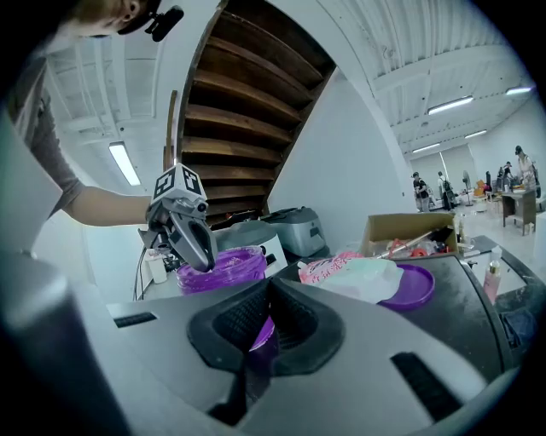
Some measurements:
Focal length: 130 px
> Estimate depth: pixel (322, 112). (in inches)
44.2 inches.
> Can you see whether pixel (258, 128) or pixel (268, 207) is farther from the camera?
Pixel (268, 207).
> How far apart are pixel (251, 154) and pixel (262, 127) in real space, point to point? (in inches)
12.1 inches.
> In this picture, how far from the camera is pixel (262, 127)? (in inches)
45.3 inches.
